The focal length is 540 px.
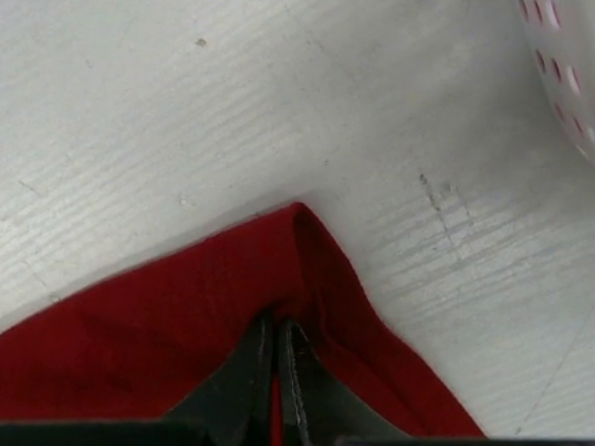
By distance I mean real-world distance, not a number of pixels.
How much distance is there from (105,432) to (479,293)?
5.11 inches

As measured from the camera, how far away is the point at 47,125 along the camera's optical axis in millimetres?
140

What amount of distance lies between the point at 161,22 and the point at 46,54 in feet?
0.101

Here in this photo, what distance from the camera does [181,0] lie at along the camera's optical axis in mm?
133

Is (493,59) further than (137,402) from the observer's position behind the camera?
No

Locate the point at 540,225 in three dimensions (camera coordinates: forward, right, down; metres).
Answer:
(0.142, 0.063, 0.001)

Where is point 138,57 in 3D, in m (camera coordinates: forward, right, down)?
(0.136, -0.039, -0.041)

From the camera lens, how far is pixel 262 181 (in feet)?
0.466

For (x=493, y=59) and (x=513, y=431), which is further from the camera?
(x=513, y=431)

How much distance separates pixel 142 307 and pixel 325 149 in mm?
66

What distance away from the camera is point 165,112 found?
139 mm

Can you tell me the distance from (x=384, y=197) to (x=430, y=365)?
5.0 cm

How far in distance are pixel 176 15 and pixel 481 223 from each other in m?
0.092

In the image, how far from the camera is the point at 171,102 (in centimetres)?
13.8

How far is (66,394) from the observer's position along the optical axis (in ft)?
0.503

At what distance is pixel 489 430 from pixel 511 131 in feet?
0.281

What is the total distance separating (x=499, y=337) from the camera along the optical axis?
0.490 feet

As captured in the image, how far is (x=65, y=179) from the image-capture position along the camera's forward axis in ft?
0.471

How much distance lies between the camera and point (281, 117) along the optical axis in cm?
13.8

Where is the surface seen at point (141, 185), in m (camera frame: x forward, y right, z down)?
(0.143, -0.041, -0.010)
